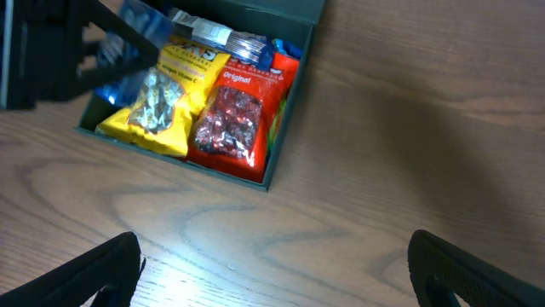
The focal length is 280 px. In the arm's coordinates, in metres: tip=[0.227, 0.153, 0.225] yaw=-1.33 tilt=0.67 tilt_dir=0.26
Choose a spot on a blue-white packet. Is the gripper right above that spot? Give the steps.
Blue-white packet: at (148, 21)
Where the gripper would land: (273, 229)
Offset right in the image ≈ -0.095 m
Offset up in the image ≈ 0.158 m
Image right, in the arm's axes = (cos(yaw), sin(yaw)) = (cos(-1.33), sin(-1.33)) = (0.238, -0.971)
Image up, in the arm's axes = (-sin(yaw), cos(yaw)) = (0.971, 0.238)
Move = offset right * image right + offset up * image up = -0.095 * (0.238, -0.971) + 0.158 * (0.971, 0.238) = (0.131, 0.130) m
Target = tip + move = (0.227, 0.153) + (0.131, 0.130) = (0.358, 0.283) m
Length of the move = sqrt(0.131^2 + 0.130^2) = 0.185 m
Lined up (within 0.02 m)? 0.185 >= 0.02, so no
